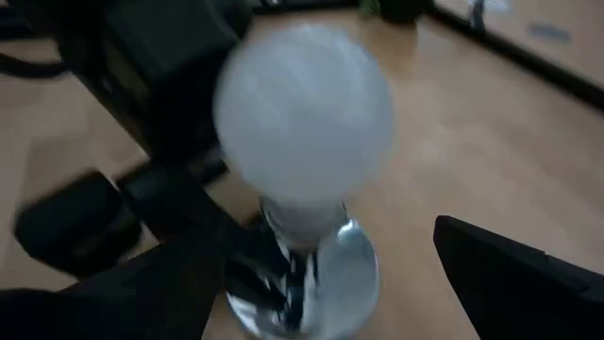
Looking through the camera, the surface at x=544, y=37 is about 532 mm away.
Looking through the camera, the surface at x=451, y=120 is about 338 mm away.
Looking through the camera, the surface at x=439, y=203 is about 252 mm away.
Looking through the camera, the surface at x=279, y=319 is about 176 mm away.
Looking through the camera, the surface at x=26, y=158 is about 258 mm away.
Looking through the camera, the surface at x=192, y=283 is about 76 mm away.
